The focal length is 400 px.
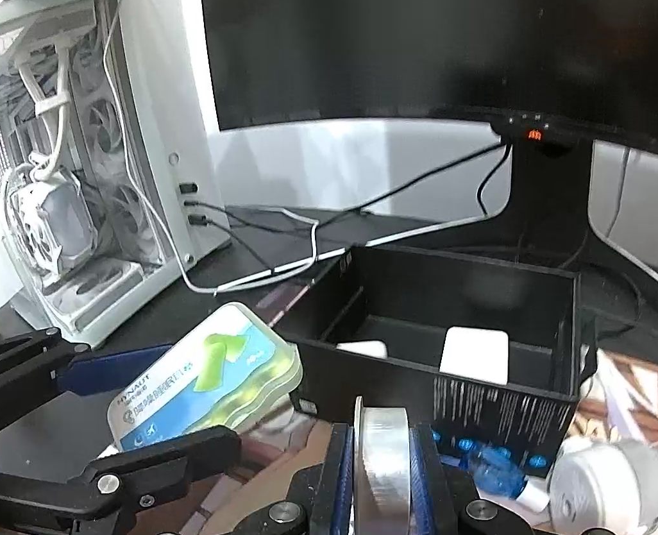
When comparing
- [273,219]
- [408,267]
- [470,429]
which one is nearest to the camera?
[470,429]

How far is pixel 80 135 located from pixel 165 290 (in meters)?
0.264

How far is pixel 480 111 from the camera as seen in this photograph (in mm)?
250

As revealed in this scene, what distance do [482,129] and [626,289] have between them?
1.123 feet

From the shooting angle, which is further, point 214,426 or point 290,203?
point 290,203

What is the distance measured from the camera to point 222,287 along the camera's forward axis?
41.1 centimetres

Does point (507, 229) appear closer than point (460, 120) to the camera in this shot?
No

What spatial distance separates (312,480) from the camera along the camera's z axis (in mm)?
88

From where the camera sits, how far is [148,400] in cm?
13.5

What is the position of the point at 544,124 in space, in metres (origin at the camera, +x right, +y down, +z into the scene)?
(0.140, -0.104, 0.226)

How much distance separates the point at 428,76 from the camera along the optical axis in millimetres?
258

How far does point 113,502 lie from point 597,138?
1.012ft

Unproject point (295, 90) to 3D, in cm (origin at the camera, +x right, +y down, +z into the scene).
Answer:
(-3.3, -15.8, 32.5)

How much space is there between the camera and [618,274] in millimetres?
336

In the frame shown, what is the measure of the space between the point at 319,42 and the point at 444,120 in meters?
0.124

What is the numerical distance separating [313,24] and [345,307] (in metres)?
0.240

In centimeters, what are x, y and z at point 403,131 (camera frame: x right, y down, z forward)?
(11.9, -23.7, 63.9)

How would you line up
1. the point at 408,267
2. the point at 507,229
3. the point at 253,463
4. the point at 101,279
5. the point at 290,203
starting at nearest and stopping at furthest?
the point at 253,463, the point at 408,267, the point at 507,229, the point at 101,279, the point at 290,203

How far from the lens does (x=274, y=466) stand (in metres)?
0.227

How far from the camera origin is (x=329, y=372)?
0.220 meters

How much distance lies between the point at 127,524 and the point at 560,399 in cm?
17.8

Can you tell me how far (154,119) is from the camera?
41.1cm

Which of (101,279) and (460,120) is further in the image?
(101,279)
